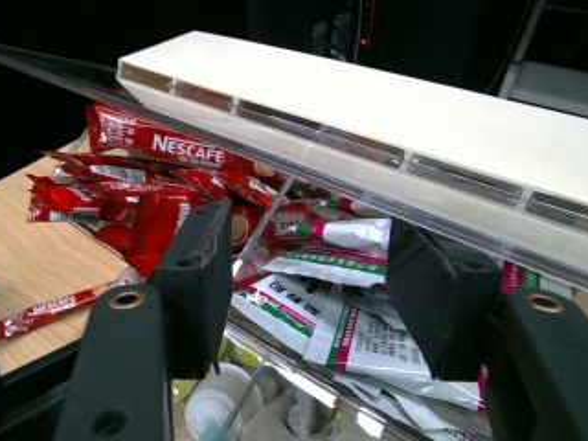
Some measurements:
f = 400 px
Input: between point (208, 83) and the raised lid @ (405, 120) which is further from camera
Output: point (208, 83)
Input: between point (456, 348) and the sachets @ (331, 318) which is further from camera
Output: sachets @ (331, 318)
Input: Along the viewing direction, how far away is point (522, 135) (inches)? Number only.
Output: 6.5
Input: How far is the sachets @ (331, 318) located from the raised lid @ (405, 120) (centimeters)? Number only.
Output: 9.0
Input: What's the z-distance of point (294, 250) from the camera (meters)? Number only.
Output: 0.191
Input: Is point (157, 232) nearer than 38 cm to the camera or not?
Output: Yes.
